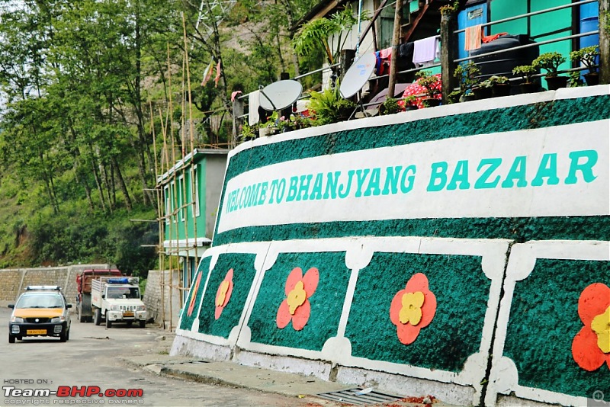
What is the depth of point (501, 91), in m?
10.219
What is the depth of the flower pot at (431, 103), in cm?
1159.4
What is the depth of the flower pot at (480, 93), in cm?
1038.3
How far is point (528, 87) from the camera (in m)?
9.969
